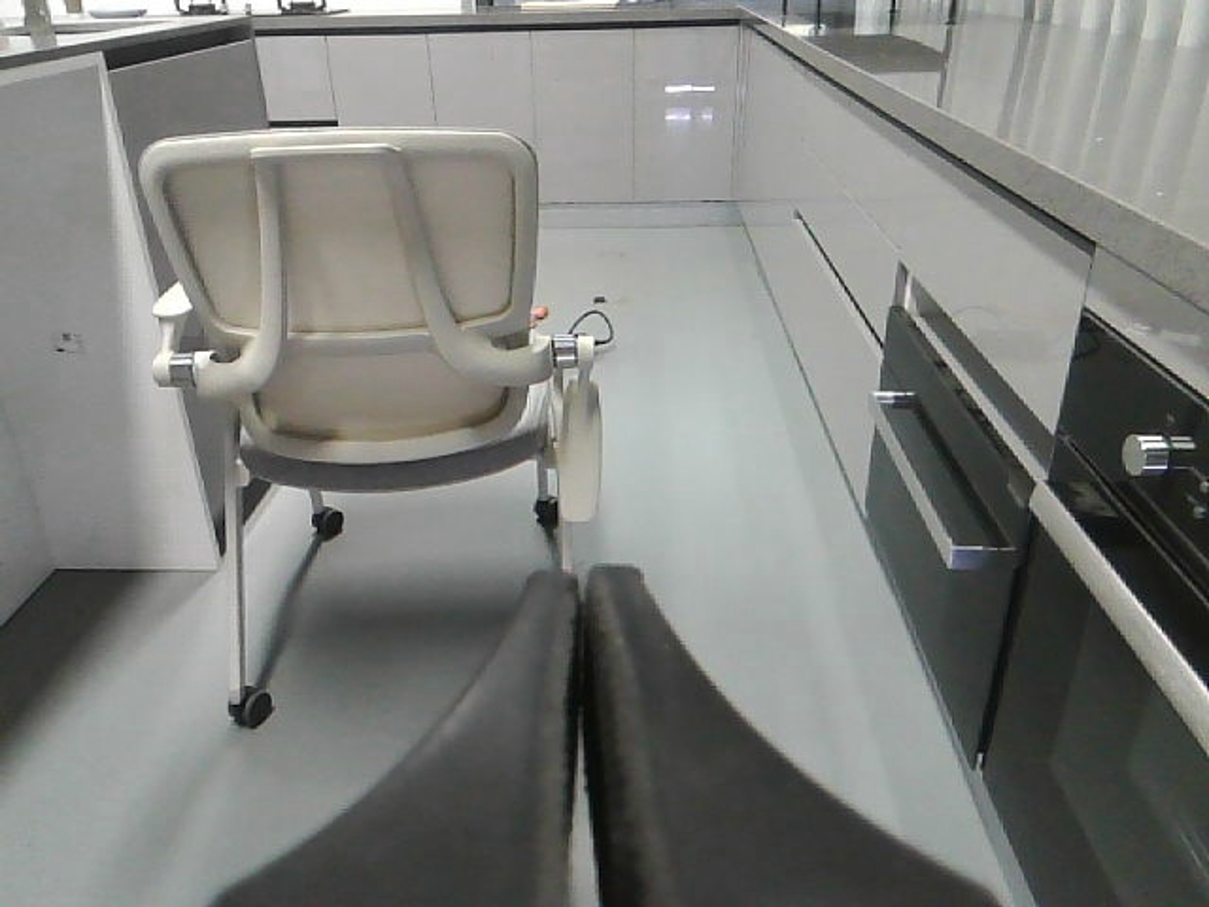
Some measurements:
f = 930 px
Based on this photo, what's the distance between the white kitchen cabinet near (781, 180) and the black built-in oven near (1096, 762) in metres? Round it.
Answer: 2.03
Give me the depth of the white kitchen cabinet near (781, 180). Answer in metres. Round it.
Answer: 2.61
